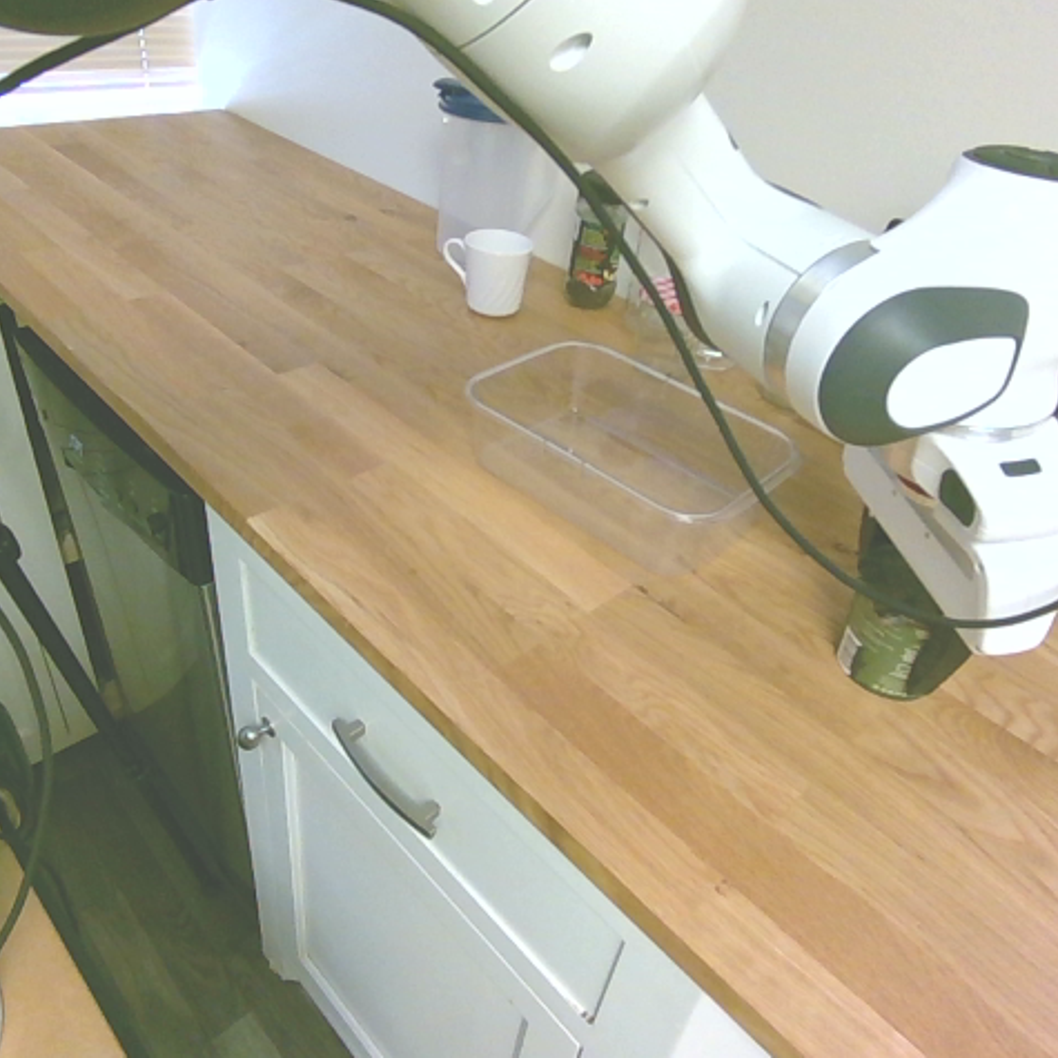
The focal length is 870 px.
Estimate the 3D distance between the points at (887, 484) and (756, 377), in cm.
17.0
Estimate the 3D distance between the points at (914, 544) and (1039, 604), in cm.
9.3
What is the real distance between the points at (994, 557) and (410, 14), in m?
0.39
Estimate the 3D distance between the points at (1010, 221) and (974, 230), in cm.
1.6
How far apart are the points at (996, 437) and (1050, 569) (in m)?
0.07
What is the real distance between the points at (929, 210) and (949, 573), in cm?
21.4
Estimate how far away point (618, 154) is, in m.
0.32
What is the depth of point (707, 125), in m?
0.42
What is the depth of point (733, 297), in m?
0.47
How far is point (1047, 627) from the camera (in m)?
0.48
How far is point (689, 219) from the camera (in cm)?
45.4
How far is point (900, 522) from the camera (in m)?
0.57
